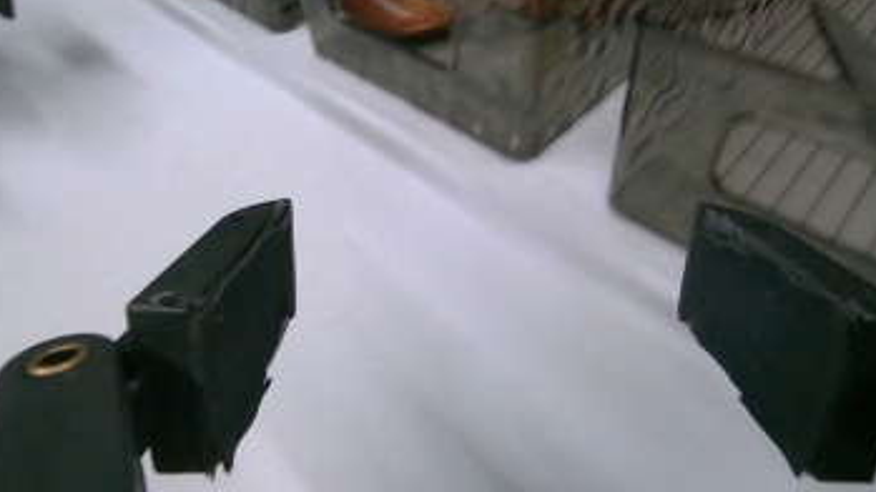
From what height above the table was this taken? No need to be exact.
6 inches

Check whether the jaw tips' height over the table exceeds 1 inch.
yes

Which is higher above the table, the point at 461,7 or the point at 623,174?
the point at 461,7

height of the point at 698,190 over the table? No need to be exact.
1 inch

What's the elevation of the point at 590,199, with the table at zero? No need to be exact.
0 inches

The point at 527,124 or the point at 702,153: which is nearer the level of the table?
the point at 527,124

